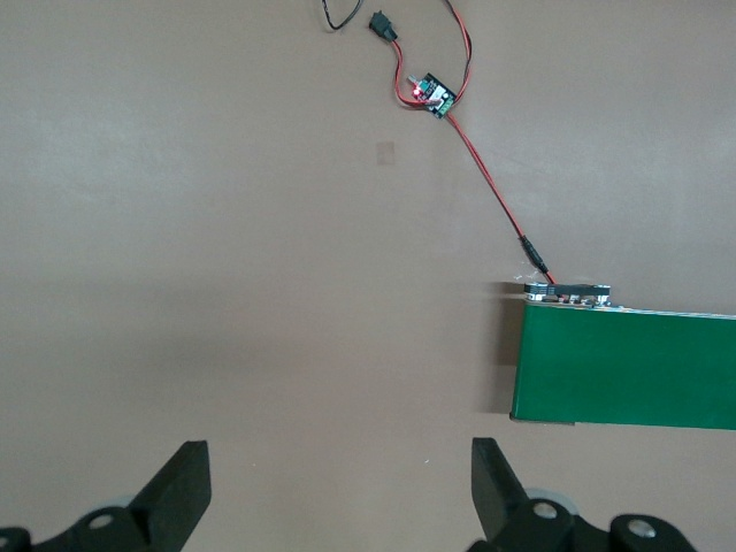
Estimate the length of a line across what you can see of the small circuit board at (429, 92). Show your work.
Real span: about 6.5 cm
Endpoints: (410, 76), (449, 109)
Span in pixels = sqrt((449 - 410)^2 + (109 - 76)^2) = 51 px
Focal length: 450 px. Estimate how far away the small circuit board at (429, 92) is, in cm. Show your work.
Depth = focal length * real span / span in pixels = 450 * 6.5 / 51 = 57.4 cm
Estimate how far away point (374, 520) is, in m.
0.657
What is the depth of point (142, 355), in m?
0.612
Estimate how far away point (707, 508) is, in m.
0.670
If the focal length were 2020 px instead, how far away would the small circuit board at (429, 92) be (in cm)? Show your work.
Depth = focal length * real span / span in pixels = 2020 * 6.5 / 51 = 257.5 cm
